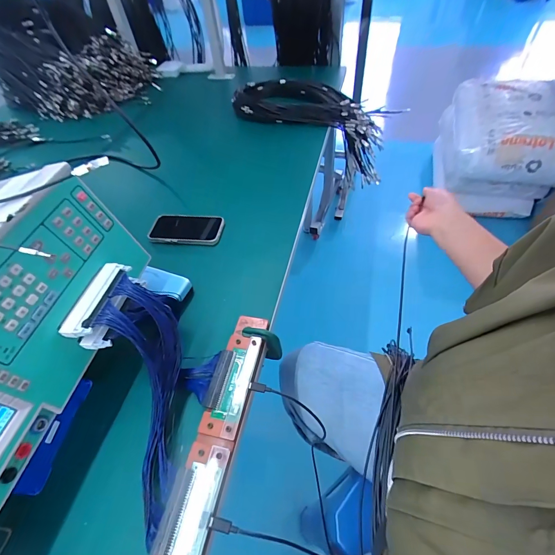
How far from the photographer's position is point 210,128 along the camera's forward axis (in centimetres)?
99.8

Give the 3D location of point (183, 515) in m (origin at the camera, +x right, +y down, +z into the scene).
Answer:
(-0.103, 0.263, 0.345)

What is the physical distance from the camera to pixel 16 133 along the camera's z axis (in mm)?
950

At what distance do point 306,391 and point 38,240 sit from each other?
1.460 ft

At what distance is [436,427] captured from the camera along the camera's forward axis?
9.54 inches

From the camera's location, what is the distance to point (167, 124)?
0.97m

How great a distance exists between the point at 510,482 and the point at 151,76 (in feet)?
4.41

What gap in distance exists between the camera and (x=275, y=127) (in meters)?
0.91

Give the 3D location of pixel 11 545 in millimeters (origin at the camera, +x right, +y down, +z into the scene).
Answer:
(-303, 306, 357)

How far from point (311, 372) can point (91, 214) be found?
42.8cm

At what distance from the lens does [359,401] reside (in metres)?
0.53

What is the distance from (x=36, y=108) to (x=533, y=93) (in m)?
2.00

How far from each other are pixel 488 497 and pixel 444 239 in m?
0.39

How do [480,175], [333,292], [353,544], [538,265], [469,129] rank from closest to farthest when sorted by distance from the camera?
1. [538,265]
2. [353,544]
3. [480,175]
4. [469,129]
5. [333,292]

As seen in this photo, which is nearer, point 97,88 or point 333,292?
point 97,88

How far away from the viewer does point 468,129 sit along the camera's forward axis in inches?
59.24

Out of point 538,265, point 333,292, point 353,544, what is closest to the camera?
point 538,265

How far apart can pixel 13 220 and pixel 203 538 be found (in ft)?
1.22

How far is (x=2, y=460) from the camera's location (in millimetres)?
308

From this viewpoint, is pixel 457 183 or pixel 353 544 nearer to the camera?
pixel 353 544

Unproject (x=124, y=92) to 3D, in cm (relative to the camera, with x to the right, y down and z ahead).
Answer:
(-50.5, -61.2, 103.6)

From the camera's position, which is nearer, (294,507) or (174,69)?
(294,507)

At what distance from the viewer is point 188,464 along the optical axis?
376mm
